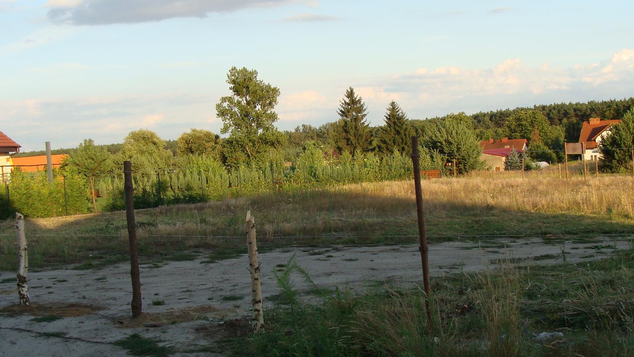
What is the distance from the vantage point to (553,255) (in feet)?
35.5

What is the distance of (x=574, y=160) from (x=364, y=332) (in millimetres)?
66318

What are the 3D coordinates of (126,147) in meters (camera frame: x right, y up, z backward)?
(-20.69, 3.34, -63.50)

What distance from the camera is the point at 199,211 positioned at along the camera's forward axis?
76.6ft

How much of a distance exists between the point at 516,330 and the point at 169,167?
5164 centimetres

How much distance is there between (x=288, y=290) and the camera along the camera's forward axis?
5.57 metres

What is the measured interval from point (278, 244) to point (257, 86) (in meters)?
33.6

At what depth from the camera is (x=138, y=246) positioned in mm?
14557

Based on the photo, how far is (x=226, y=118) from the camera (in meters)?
47.4

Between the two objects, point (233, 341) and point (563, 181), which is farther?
point (563, 181)

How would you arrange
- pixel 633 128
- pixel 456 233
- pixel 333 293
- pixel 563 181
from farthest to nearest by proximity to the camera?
pixel 633 128
pixel 563 181
pixel 456 233
pixel 333 293

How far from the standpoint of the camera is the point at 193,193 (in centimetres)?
3055

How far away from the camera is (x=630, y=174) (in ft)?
109

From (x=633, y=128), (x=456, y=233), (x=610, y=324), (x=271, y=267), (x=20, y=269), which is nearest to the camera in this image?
(x=610, y=324)

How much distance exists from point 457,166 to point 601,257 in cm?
3508

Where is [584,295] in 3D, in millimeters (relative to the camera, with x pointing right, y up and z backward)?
(2680, -1167, -5793)

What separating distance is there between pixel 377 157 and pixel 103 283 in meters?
27.0

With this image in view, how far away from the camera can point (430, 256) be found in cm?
1199

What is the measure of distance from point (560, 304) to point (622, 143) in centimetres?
3741

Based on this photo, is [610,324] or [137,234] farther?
[137,234]

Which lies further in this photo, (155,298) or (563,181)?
(563,181)

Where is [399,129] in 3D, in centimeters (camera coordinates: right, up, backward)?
(775, 463, -5513)

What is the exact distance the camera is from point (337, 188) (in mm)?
27832
